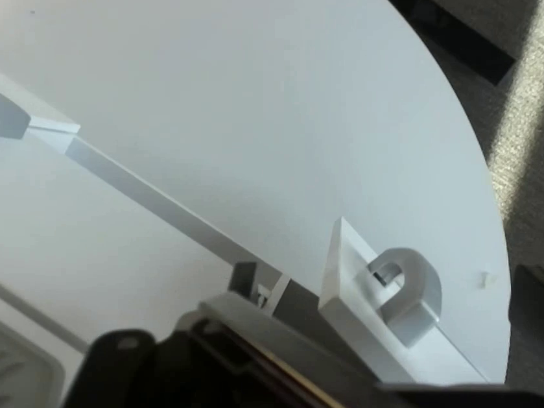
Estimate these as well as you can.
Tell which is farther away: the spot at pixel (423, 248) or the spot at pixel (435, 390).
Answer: The spot at pixel (423, 248)
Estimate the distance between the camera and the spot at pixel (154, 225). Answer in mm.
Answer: Approx. 331 millimeters
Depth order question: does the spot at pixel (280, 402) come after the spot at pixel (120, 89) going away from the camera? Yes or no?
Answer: No
